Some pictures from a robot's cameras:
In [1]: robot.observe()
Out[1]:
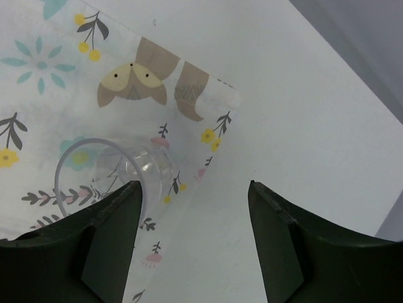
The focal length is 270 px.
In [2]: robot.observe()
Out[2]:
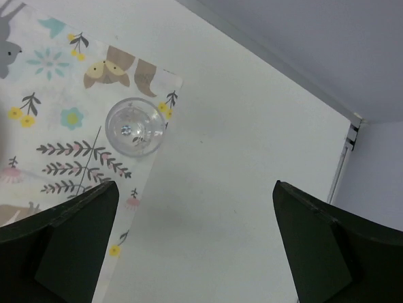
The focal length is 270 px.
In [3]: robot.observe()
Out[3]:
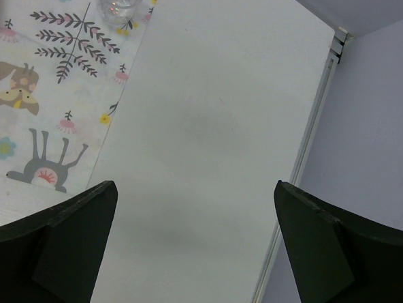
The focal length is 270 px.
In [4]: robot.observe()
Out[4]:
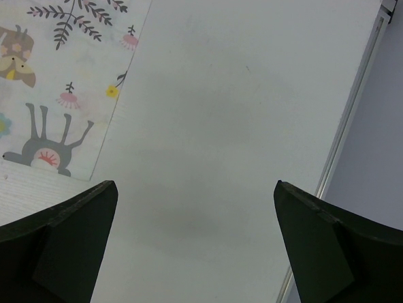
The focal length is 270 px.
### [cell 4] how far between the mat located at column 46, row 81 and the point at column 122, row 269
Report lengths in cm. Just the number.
24.0

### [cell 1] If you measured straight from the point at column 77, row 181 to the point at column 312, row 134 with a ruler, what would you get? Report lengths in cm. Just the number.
24.9

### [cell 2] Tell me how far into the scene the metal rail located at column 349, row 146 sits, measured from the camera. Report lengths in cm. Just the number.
54.3

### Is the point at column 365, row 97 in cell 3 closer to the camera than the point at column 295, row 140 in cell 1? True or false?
false

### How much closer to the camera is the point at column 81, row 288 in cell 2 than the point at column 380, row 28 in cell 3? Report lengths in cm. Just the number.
42.1

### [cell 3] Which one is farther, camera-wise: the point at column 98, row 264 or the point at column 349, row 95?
point at column 349, row 95

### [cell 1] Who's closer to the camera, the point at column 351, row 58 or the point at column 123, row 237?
point at column 123, row 237

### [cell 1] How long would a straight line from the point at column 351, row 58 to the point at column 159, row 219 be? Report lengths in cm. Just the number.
27.2

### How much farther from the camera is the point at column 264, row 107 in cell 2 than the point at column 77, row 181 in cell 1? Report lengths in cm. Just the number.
22.0

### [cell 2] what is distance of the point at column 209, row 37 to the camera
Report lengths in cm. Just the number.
39.4

